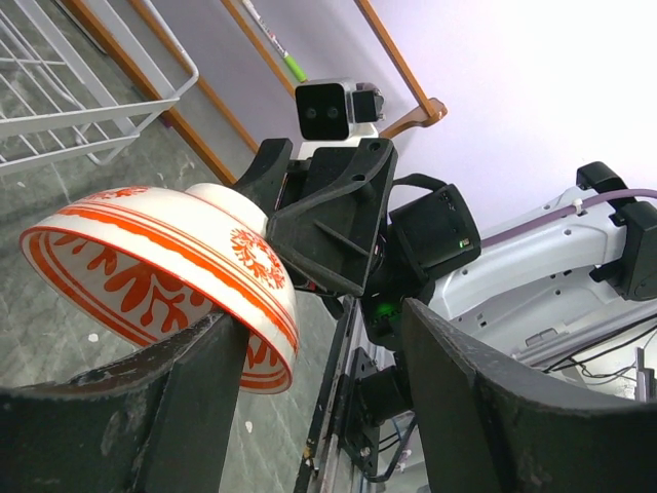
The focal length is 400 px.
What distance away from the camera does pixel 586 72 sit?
0.637 m

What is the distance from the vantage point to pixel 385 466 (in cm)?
56.4

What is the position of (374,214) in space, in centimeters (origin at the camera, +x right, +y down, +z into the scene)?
(2.8, -2.1, 24.3)

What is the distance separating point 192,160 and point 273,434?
0.358 meters

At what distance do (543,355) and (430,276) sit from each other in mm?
510

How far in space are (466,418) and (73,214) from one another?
0.422 feet

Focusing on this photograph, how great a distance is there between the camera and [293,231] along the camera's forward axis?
0.189 metres

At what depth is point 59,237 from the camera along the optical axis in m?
0.157

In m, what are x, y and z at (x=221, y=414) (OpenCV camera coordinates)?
(-0.033, 0.052, 0.125)

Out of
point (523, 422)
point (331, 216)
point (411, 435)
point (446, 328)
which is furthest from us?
point (411, 435)

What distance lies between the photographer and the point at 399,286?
351 mm

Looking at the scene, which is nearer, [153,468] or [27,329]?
[153,468]

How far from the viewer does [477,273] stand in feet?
1.181

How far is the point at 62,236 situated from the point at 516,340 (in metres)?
0.444

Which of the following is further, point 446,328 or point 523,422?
point 446,328

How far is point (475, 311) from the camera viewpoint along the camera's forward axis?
461mm

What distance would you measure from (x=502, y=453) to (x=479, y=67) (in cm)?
70.6

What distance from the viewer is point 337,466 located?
0.445 metres

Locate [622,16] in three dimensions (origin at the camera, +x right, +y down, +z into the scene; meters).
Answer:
(0.447, -0.351, 0.603)

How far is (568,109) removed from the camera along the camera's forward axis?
66.1 centimetres

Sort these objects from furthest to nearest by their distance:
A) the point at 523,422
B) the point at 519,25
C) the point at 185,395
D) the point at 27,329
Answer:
the point at 519,25 → the point at 27,329 → the point at 185,395 → the point at 523,422
